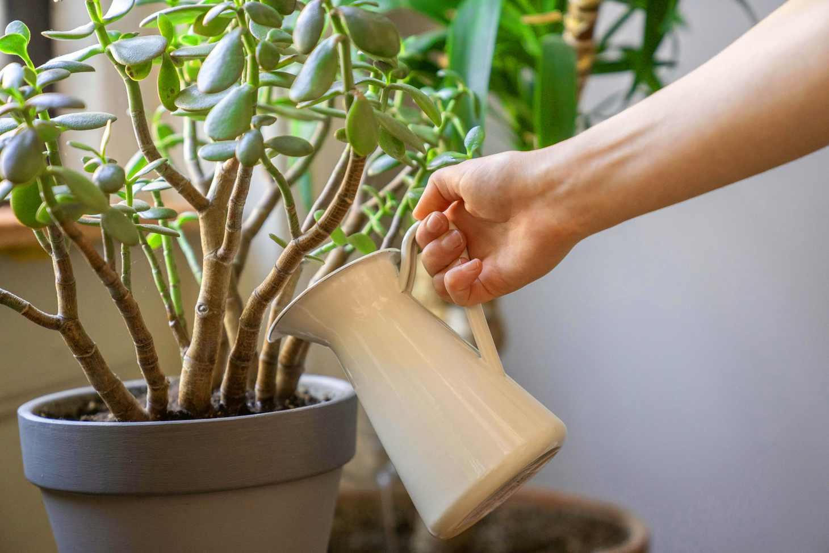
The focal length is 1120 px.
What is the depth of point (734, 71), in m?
0.64
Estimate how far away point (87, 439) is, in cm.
67.4
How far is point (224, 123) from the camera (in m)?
0.60
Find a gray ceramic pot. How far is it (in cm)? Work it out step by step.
Location: (191, 475)
Edges: (30, 480), (340, 470)
Span in pixels = sqrt((340 - 30)**2 + (480 - 470)**2) = 310 px
Actual span ~ 19.2 cm
Depth = focal length * actual span / span in pixels = 1120 * 19.2 / 310 = 69.4 cm
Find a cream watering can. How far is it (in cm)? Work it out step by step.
Location: (428, 389)
Edges: (333, 272), (510, 494)
Span in pixels = sqrt((510 - 333)**2 + (494 - 272)**2) = 284 px
Actual span ~ 16.8 cm
Depth = focal length * actual span / span in pixels = 1120 * 16.8 / 284 = 66.3 cm
